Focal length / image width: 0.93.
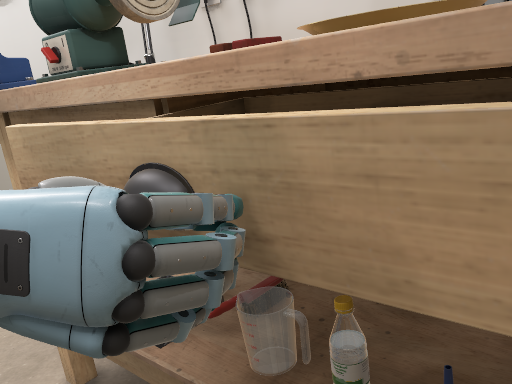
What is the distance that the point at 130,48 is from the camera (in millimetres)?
1740

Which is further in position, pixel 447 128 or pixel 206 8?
pixel 206 8

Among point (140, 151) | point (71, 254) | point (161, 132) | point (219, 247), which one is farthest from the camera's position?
point (140, 151)

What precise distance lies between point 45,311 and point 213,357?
0.88m

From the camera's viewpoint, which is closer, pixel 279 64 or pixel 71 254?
pixel 71 254

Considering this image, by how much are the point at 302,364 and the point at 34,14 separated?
2.996ft

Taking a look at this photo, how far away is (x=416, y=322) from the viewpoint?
1090 millimetres

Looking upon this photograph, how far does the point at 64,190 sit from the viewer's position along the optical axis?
25.1 centimetres

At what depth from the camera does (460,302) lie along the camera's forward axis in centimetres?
26.1

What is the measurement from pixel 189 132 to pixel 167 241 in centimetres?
13.7

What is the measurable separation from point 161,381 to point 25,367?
74.2 cm

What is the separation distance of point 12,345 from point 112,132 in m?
1.61

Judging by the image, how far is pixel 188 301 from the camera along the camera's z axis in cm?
26.9

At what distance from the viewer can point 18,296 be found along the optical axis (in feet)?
0.81

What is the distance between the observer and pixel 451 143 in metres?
0.24

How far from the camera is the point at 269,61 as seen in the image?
0.55 m

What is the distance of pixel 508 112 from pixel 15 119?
122.8cm

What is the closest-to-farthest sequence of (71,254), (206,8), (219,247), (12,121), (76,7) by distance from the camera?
(71,254), (219,247), (76,7), (12,121), (206,8)

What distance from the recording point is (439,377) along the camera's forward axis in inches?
35.59

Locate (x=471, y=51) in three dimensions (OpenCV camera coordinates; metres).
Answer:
(0.180, -0.118, 0.402)

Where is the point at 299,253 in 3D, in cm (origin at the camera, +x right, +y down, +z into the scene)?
(3.0, 4.2, 33.1)

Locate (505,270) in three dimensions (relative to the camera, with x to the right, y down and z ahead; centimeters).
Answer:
(12.4, 3.9, 23.9)

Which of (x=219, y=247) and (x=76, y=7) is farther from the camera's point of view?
(x=76, y=7)
